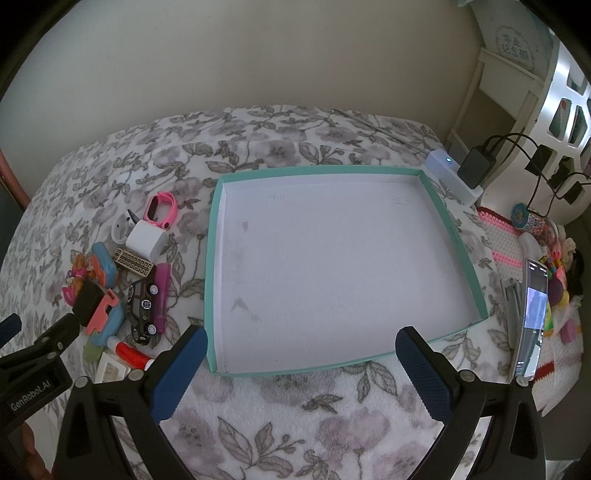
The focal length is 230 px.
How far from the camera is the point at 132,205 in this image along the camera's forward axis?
0.286 m

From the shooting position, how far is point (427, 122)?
1.470 ft

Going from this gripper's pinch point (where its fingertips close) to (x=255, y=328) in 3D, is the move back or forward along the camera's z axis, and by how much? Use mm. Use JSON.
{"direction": "forward", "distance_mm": 79}

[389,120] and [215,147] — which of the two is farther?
[389,120]

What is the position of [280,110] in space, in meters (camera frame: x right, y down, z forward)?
(-0.042, -0.320, 0.410)

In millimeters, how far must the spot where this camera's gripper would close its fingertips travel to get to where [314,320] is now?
88

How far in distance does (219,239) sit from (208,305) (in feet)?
0.288

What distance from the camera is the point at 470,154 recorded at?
249 millimetres

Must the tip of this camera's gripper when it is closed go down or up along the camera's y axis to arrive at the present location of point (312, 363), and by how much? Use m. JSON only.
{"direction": "down", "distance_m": 0.058}

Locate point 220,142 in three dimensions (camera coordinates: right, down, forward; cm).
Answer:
(-13.2, -19.6, 32.8)

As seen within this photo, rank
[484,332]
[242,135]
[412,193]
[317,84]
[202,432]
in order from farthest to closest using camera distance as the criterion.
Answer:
[317,84] > [242,135] > [412,193] > [484,332] > [202,432]

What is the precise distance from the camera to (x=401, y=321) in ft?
0.698

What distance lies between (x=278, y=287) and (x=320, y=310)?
48mm

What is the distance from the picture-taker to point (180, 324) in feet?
0.683

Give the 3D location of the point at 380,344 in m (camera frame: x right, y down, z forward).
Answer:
(0.079, 0.083, 0.202)

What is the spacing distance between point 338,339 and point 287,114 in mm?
430

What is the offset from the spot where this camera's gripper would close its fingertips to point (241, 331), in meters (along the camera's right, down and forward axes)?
(-0.057, 0.032, 0.077)

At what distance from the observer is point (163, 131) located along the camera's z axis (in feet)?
1.289

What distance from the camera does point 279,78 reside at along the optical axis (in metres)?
0.397

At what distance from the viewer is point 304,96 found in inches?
17.13

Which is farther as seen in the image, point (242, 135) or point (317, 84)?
point (317, 84)

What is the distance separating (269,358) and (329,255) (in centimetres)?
12.4

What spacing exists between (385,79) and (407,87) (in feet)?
0.195

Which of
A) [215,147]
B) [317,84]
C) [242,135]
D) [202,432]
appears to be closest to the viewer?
[202,432]

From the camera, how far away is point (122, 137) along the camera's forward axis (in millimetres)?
410

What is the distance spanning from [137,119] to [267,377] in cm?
72.1

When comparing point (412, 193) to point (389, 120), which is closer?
point (412, 193)
